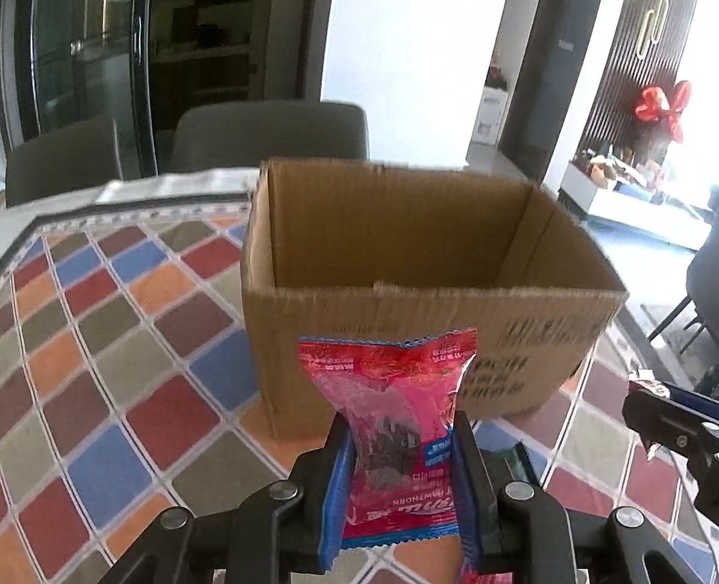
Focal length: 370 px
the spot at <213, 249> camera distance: 432 mm
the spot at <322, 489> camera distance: 80 mm
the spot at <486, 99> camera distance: 3001 mm
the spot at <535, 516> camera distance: 62 mm
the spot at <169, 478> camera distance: 223 mm
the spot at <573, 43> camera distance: 2164 mm
